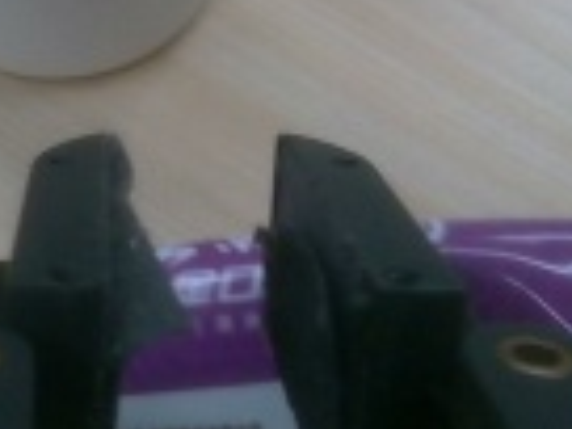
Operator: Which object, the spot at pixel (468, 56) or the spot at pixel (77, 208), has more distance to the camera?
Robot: the spot at pixel (468, 56)
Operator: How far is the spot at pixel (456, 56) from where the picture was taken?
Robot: 209 millimetres
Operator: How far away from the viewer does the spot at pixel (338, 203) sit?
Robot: 92 millimetres
